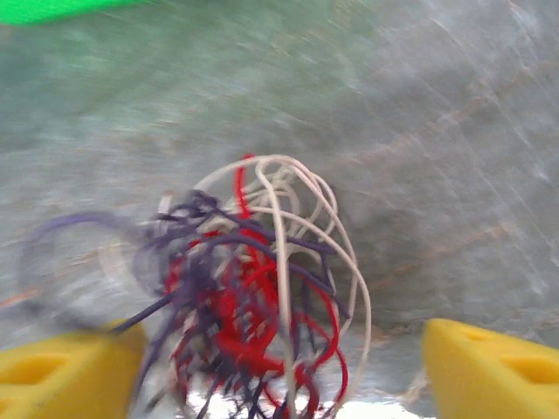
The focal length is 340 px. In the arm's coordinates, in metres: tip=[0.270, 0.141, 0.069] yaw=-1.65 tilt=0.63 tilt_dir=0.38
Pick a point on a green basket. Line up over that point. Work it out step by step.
Green basket: pixel (28, 13)
Where the gripper would land: (322, 302)
Error right in the picture ≈ -0.156 m
Error up in the picture ≈ 0.150 m
Picture right, in the arm's axes = (cos(yaw), sin(yaw)) = (cos(-1.65), sin(-1.65)) = (-0.079, -0.997)
Picture up, in the arm's axes = (-sin(yaw), cos(yaw)) = (0.997, -0.079)
Move = error right * picture right + error up * picture up = -0.156 * (-0.079, -0.997) + 0.150 * (0.997, -0.079) = (0.162, 0.144) m
New position = tip + move = (0.270, 0.141) + (0.162, 0.144) = (0.432, 0.285) m
Length of the move = sqrt(0.162^2 + 0.144^2) = 0.217 m
Lined up already (within 0.02 m)? 0.217 >= 0.02, so no
